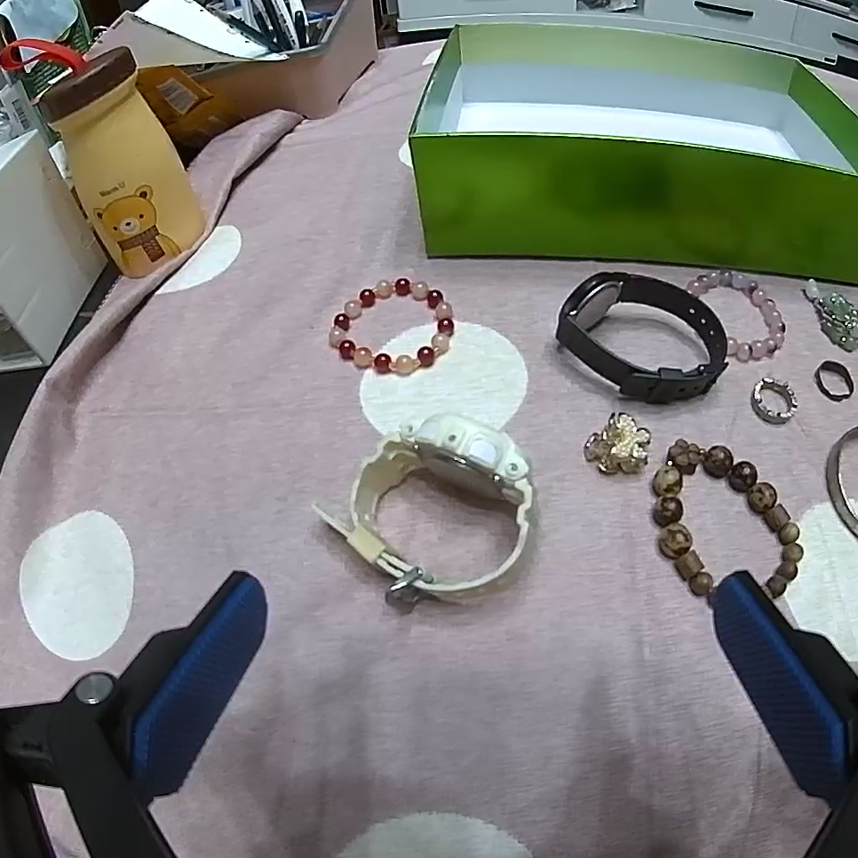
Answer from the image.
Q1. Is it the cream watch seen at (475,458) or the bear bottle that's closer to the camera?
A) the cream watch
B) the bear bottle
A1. A

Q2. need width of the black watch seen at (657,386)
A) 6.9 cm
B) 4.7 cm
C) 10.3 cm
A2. A

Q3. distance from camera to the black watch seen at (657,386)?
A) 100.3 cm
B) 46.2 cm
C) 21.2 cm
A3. C

